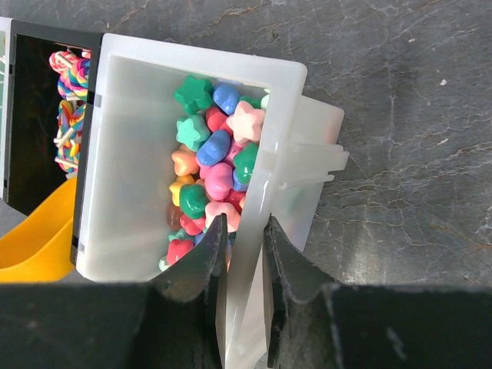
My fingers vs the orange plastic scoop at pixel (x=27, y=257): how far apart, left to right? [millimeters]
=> 159 mm to the left
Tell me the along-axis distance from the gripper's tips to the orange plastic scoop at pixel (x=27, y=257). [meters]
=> 0.028 m
